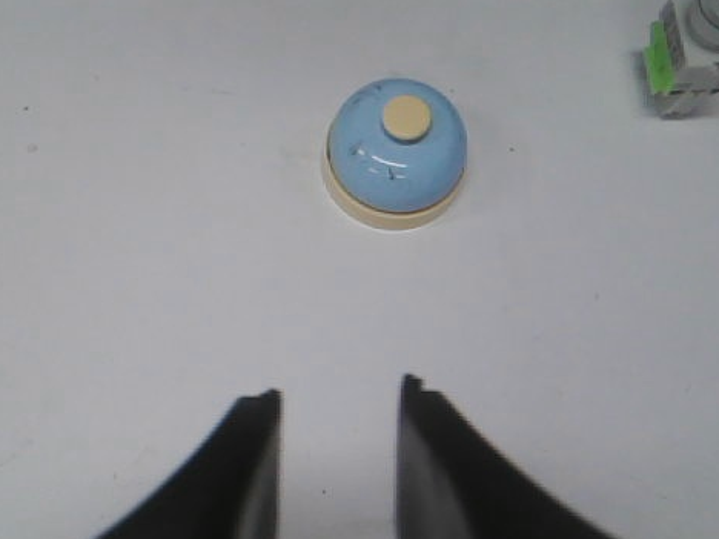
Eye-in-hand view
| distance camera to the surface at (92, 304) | 305 millimeters. |
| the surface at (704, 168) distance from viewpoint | 362 millimeters. |
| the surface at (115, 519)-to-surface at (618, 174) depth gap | 76 millimeters. |
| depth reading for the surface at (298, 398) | 303 millimeters. |
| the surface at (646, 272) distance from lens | 340 millimeters. |
